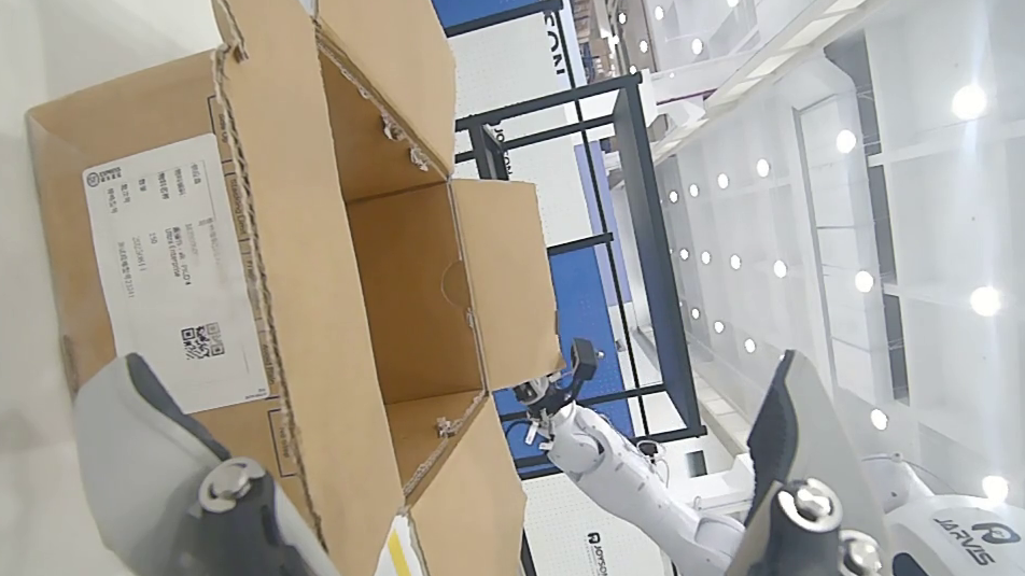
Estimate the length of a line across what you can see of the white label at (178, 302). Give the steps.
Actual span: about 12.7 cm
Edges: (146, 151), (201, 410)
Span in pixels = sqrt((201 - 146)^2 + (410 - 151)^2) = 265 px
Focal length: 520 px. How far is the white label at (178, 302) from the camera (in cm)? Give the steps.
Distance from the camera = focal length * actual span / span in pixels = 520 * 12.7 / 265 = 24.9 cm
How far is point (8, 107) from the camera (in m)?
0.23
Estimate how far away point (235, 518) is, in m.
0.07
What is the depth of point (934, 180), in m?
4.24
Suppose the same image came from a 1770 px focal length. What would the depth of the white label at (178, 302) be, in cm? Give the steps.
Distance from the camera = focal length * actual span / span in pixels = 1770 * 12.7 / 265 = 84.8 cm
